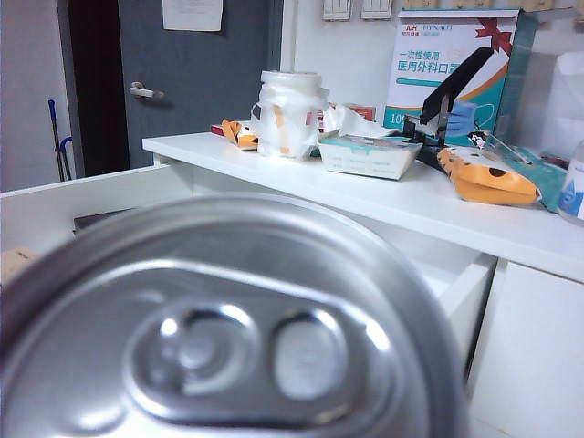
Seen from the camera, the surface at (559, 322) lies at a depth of 0.382 m.
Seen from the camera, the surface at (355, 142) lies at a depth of 0.599 m.
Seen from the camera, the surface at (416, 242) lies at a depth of 0.510 m.
